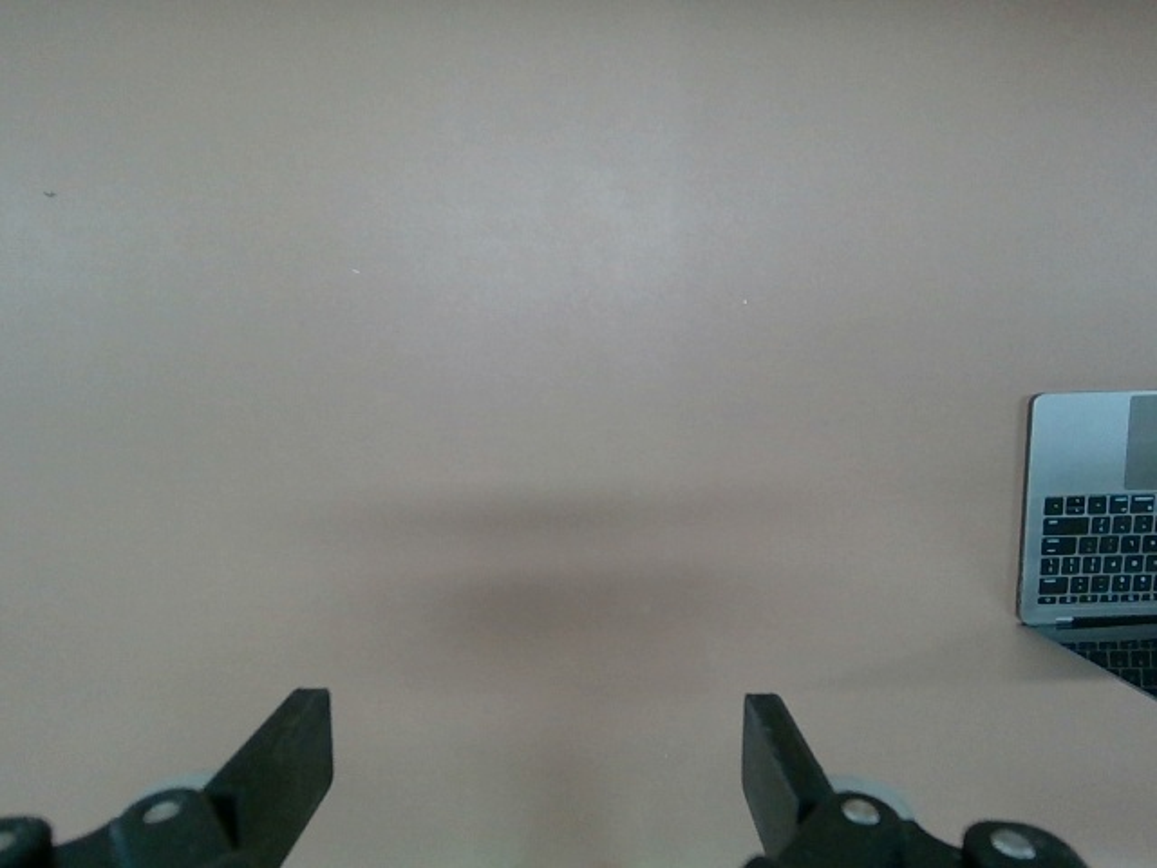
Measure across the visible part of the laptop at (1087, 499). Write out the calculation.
True size ~ 22.7 cm
Edge pixels: (1087, 393), (1087, 659)
Size in pixels = 659 - 393 = 266 px
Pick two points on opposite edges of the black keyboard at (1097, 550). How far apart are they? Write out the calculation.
True size ~ 10.0 cm
Edge pixels: (1097, 494), (1097, 603)
Size in pixels = 603 - 494 = 109 px
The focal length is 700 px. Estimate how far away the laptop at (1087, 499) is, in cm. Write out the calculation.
Depth = focal length * true size / size in pixels = 700 * 22.7 / 266 = 59.7 cm
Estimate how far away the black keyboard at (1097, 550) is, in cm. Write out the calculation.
Depth = focal length * true size / size in pixels = 700 * 10.0 / 109 = 64.2 cm
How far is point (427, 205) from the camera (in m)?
0.580
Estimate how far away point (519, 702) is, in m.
0.644
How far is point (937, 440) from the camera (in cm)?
61.2
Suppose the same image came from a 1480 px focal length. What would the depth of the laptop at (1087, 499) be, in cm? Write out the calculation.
Depth = focal length * true size / size in pixels = 1480 * 22.7 / 266 = 126.3 cm
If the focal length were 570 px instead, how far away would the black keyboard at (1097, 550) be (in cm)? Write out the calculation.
Depth = focal length * true size / size in pixels = 570 * 10.0 / 109 = 52.3 cm
